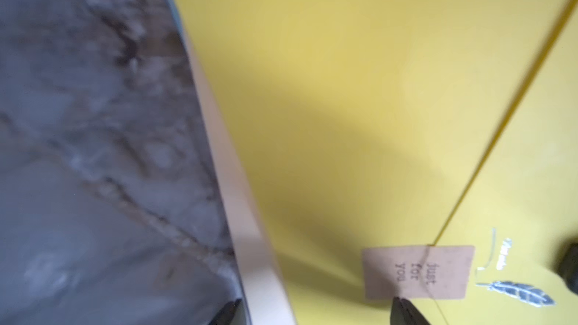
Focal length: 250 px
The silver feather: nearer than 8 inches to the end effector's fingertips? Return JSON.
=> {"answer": true}
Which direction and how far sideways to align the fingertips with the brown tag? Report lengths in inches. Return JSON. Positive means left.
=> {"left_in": -1.7}
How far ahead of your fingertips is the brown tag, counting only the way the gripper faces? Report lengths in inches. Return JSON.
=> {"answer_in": 0.5}
